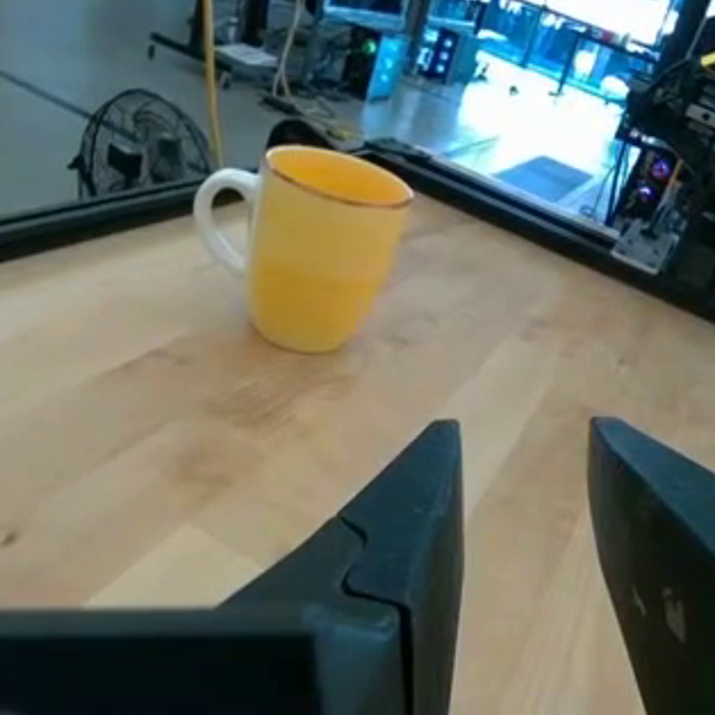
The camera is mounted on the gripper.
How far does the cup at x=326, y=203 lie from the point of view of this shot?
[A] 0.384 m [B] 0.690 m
[A] 0.384 m

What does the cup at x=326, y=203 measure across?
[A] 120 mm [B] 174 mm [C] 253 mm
[A] 120 mm

